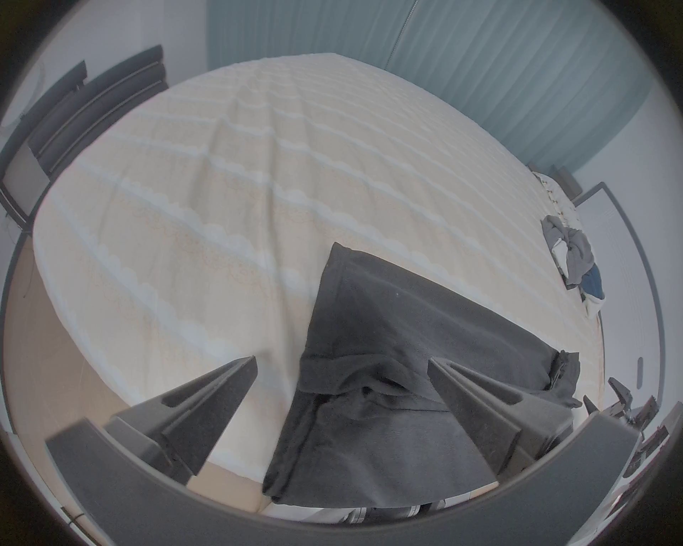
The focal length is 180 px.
Prompt: How far from the camera would you say pixel (177, 325) is? A rough figure will do.
Response: Approximately 0.11 m.

Prompt: How far from the camera would you say pixel (239, 352) is? A rough figure will do.
Response: Approximately 0.11 m.

Prompt: How far from the camera would you say pixel (329, 125) is? A rough figure will do.
Response: Approximately 0.24 m.

Prompt: How far from the camera would you say pixel (403, 233) is? A rough figure will do.
Response: Approximately 0.19 m.

Prompt: How far from the camera would you say pixel (382, 438) is? A rough figure will do.
Response: Approximately 0.10 m.

Prompt: How far from the camera would you say pixel (316, 236) is? A rough figure will do.
Response: Approximately 0.16 m.

Prompt: Tell me the distance from the camera to pixel (472, 123). A rough figure will do.
Response: Around 0.64 m.

Prompt: Can you estimate how far pixel (382, 438) is from pixel (316, 236)? A rough figure will do.
Response: Roughly 0.17 m.

